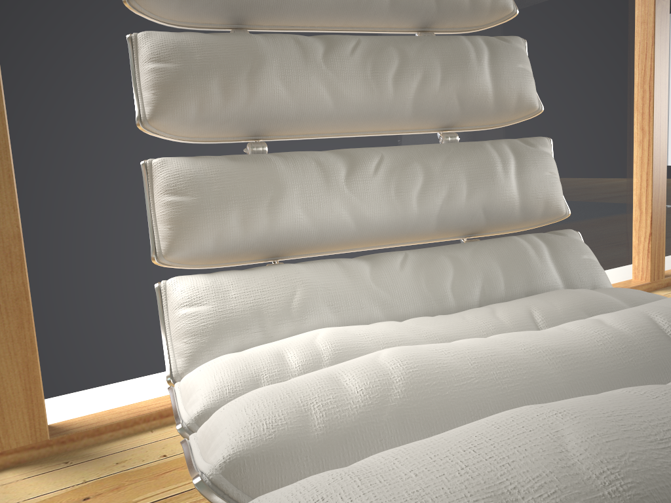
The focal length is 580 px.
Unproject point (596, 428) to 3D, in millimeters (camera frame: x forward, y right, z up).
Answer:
(231, 104, -77)

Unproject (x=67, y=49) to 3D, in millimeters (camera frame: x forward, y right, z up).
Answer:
(1027, -474, 326)

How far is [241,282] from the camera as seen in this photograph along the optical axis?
607 millimetres

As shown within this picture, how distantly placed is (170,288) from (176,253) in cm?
4

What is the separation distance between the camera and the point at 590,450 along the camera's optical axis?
0.22 meters

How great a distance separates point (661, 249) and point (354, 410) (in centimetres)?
193

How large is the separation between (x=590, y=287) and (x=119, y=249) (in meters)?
0.82

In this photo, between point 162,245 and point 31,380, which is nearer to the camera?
point 162,245

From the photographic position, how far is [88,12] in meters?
1.04

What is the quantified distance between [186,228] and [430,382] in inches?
14.1

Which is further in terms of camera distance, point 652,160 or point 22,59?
point 652,160

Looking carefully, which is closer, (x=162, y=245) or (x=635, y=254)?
(x=162, y=245)

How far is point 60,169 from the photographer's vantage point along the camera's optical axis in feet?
3.41

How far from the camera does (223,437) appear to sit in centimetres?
33

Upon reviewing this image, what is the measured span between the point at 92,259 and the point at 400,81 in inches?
26.6

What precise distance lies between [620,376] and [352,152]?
0.41 metres

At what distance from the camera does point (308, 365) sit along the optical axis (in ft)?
1.62

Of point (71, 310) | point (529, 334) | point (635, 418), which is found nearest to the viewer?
point (635, 418)

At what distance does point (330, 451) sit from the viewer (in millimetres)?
324

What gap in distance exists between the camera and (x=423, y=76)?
2.48ft

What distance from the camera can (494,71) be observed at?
80 centimetres

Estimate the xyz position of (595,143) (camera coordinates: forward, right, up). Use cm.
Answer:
(176, 79, 27)

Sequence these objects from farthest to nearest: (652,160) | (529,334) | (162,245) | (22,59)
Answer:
(652,160) > (22,59) > (162,245) > (529,334)
